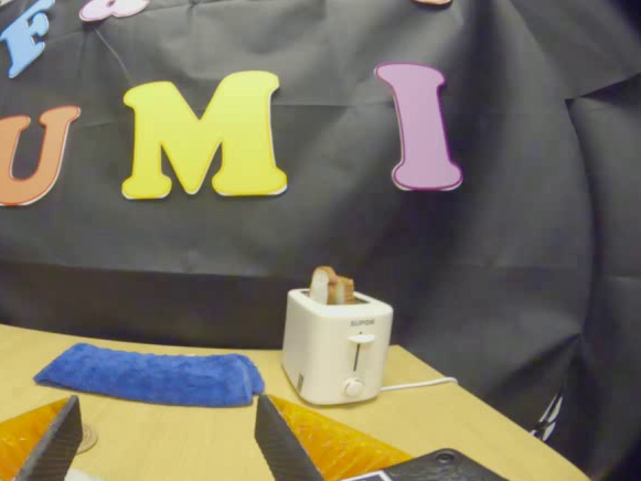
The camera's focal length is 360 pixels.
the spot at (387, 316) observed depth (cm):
50.0
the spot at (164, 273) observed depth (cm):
72.7
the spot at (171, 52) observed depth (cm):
75.3
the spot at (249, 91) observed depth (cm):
74.3
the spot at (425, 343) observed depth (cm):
78.0
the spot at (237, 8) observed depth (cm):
77.9
